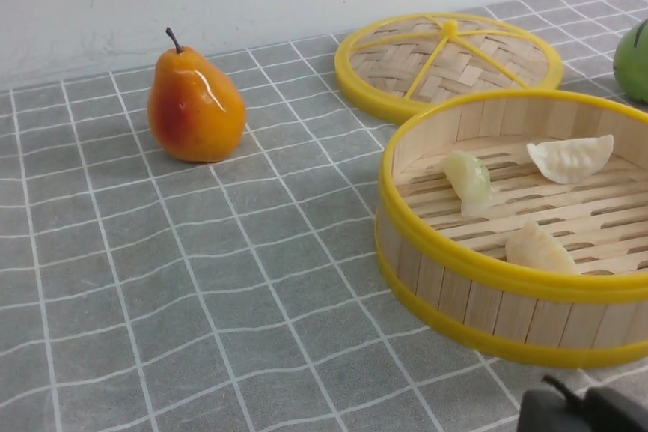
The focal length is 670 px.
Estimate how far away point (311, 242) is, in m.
0.485
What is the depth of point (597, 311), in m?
0.361
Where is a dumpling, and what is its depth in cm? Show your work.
Pixel: (568, 159)
Endpoints: (536, 165), (610, 156)
Size in the image = √((610 - 536)² + (165 - 156)²) = 75 px
Real size ≈ 5.0 cm
Depth = focal length · real size / size in the image = 670 · 5.0 / 75 = 44.7 cm
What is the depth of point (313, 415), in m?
0.372
